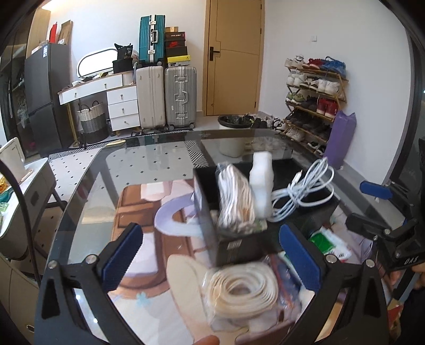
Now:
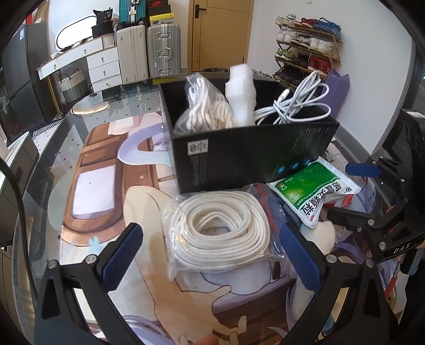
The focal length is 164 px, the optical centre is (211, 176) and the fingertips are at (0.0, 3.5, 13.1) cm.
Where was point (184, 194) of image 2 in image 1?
[218, 267]
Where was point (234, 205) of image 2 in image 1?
[254, 274]
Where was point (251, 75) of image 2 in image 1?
[270, 162]
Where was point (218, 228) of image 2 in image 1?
[241, 289]
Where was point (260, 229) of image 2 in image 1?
[271, 290]
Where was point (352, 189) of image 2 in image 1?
[344, 254]
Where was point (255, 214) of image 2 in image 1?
[268, 280]
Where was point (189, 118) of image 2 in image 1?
[226, 217]
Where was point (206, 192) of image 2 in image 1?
[234, 264]
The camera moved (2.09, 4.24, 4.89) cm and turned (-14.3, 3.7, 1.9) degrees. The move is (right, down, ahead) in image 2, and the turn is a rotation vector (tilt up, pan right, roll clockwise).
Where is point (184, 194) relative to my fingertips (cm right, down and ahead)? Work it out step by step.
Match in image 1: (218, 267)
Lens distortion: too large to triangulate
Depth: about 12.9 cm
Right of the camera = (x - centre x) * depth / focal length = (184 - 211) * 12.9 / 164 = -2.1 cm
Down from the camera = (y - centre y) * depth / focal length = (194 - 176) * 12.9 / 164 = 1.4 cm
Offset = (right, down, depth) - fingertips = (-2.1, 1.4, 12.9) - (0.0, 3.5, 13.1) = (-2.1, -2.1, -0.2) cm
Is that point where the fingertips would close? no
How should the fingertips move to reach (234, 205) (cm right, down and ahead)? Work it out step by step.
Match in image 1: (254, 274)
Lens distortion: too large to triangulate
Depth: about 12.8 cm
Right of the camera = (x - centre x) * depth / focal length = (234 - 211) * 12.8 / 164 = 1.8 cm
Down from the camera = (y - centre y) * depth / focal length = (205 - 176) * 12.8 / 164 = 2.3 cm
Offset = (right, down, depth) - fingertips = (1.8, 2.3, 12.8) - (0.0, 3.5, 13.1) = (1.8, -1.2, -0.3) cm
Is that point where the fingertips would close? maybe
